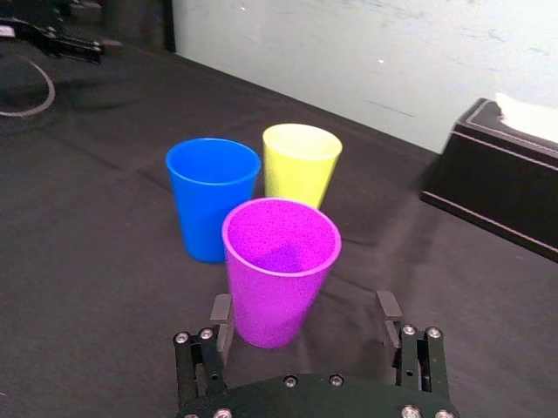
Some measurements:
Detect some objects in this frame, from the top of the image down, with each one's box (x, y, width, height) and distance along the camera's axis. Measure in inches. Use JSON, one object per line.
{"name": "black tissue box", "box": [421, 98, 137, 163], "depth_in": 13.0}
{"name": "yellow cup", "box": [263, 124, 80, 84], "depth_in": 10.1}
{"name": "blue cup", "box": [166, 138, 95, 125], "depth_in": 11.0}
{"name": "purple cup", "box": [222, 198, 120, 150], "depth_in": 9.3}

